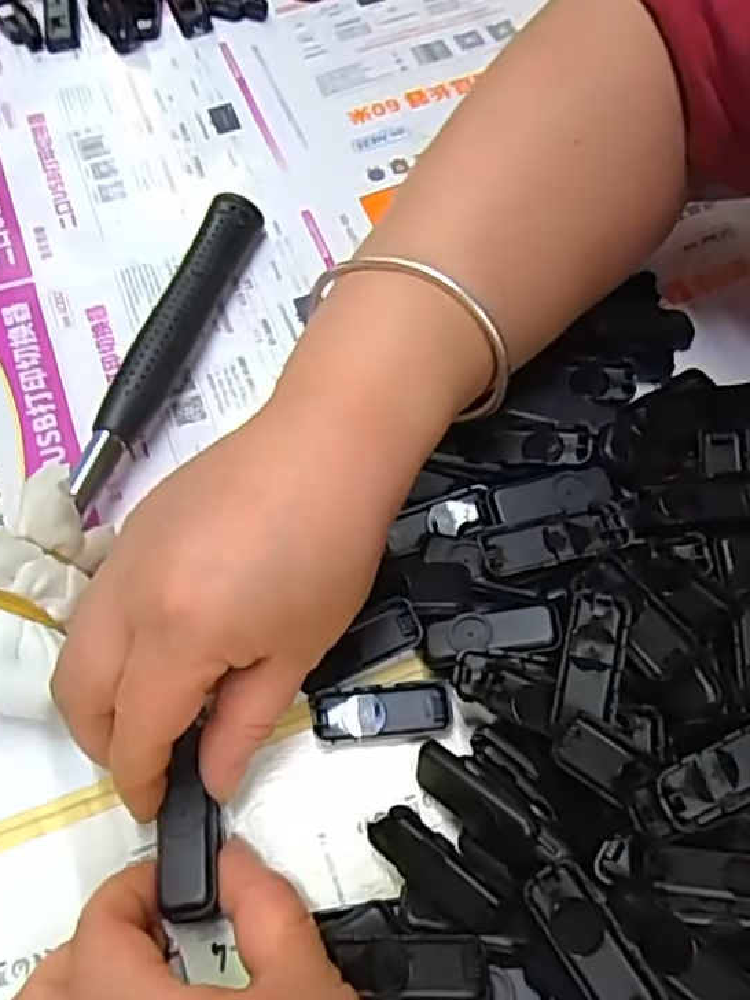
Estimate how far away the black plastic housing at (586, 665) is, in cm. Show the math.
Edge pixels: (586, 590), (565, 724)
True span ~ 4.2 cm
Apparent span = sqrt((586 - 565)**2 + (724 - 590)**2) = 136 px
Focal length ~ 790 px
Distance = focal length * true span / apparent span = 790 * 4.2 / 136 = 24.4 cm
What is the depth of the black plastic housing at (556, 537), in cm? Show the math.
Edge pixels: (483, 563), (628, 524)
True span ~ 5.1 cm
Apparent span = sqrt((628 - 483)**2 + (563 - 524)**2) = 150 px
Distance = focal length * true span / apparent span = 790 * 5.1 / 150 = 26.9 cm
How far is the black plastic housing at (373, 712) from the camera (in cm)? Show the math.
Edge pixels: (312, 723), (451, 706)
True span ~ 4.7 cm
Apparent span = sqrt((451 - 312)**2 + (723 - 706)**2) = 140 px
Distance = focal length * true span / apparent span = 790 * 4.7 / 140 = 26.5 cm
